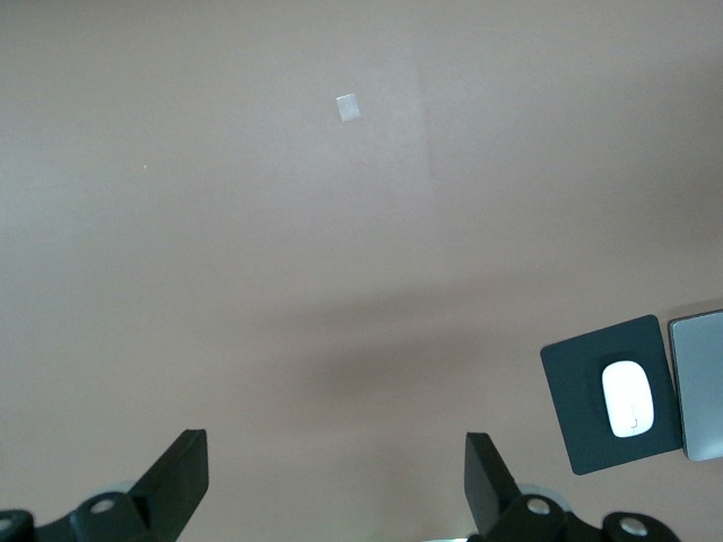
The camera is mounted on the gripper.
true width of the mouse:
5.8 cm
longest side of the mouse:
10.7 cm
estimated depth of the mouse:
58.4 cm
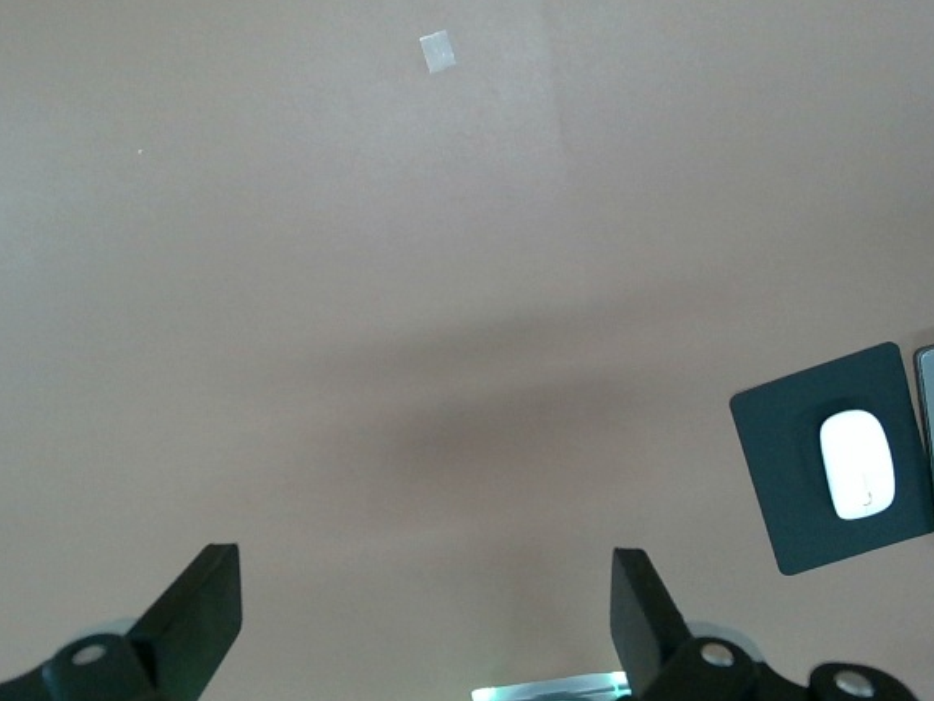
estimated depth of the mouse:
58.1 cm
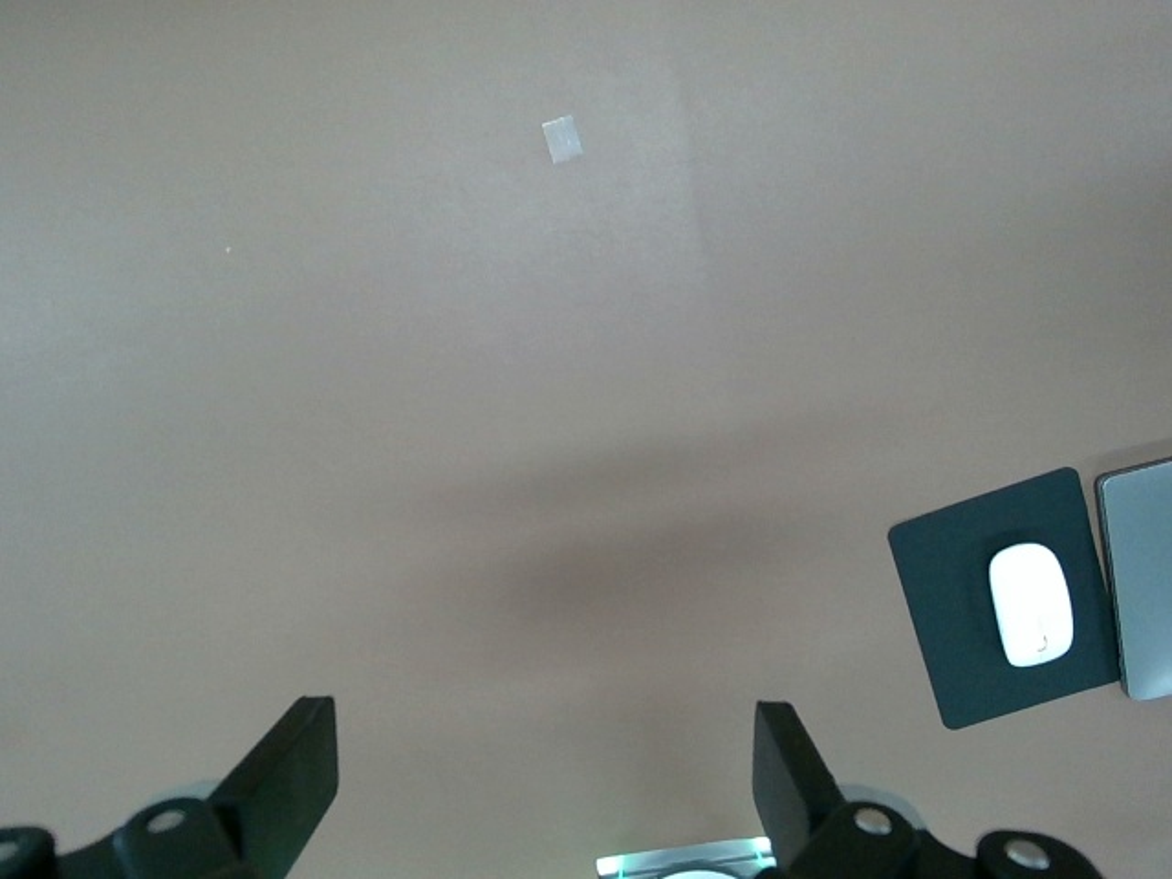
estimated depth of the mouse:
58.2 cm
